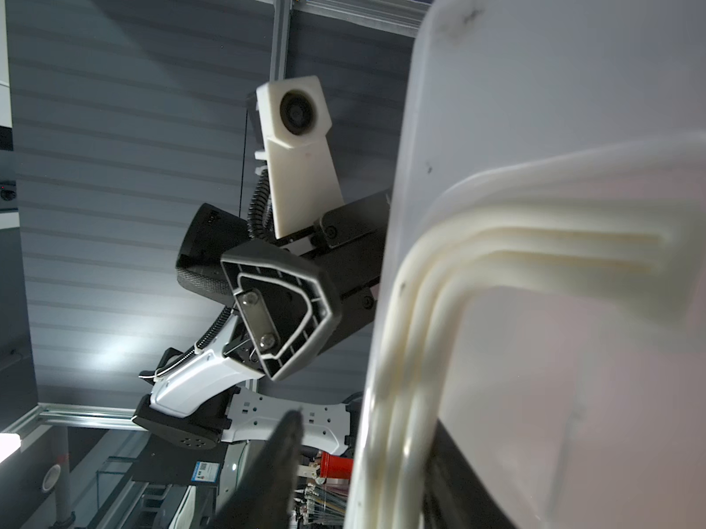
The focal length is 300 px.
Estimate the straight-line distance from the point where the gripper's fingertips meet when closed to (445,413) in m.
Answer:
0.034

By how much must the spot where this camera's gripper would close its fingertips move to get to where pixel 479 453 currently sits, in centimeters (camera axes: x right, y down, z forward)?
(4.6, 1.8, 1.7)

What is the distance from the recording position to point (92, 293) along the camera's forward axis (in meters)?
0.749

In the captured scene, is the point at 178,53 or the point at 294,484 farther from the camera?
the point at 178,53

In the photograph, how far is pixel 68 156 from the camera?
26.60 inches

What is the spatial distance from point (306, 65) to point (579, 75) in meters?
0.755

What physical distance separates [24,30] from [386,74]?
75.6cm

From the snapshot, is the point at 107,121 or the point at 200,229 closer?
the point at 200,229

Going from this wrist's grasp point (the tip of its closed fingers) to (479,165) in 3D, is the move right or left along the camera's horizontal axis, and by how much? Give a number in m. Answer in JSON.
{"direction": "right", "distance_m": 0.024}

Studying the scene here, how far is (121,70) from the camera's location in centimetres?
64.5

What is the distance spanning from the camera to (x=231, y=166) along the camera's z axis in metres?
0.707

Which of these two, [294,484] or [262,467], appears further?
[294,484]

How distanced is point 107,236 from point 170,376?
1.752ft

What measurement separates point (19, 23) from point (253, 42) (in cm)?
46.2

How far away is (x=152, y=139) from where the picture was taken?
68.1cm

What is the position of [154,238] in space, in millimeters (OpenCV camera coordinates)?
(-480, -59, 730)

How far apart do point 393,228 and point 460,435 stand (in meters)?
0.084

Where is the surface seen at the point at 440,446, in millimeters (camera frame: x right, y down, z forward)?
(22, 43, 76)

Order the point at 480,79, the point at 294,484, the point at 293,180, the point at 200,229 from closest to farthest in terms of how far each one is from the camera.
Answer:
1. the point at 480,79
2. the point at 294,484
3. the point at 293,180
4. the point at 200,229

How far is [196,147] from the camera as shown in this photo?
69.2 centimetres

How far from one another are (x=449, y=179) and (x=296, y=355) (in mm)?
95

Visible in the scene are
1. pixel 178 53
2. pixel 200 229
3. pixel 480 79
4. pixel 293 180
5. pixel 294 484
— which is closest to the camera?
pixel 480 79

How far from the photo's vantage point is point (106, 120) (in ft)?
2.181

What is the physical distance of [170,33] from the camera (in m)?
0.637

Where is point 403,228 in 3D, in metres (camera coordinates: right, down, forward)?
(0.011, -0.008, 0.067)

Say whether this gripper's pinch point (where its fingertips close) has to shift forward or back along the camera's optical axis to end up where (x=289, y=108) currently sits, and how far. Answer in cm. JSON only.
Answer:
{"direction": "forward", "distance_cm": 6.9}

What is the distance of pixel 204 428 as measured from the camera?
1.393 feet
